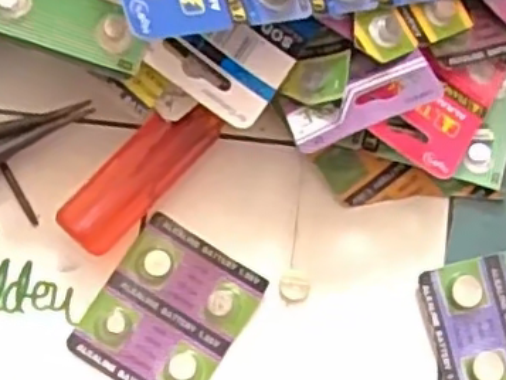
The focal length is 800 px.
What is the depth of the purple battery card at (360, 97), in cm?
26.5
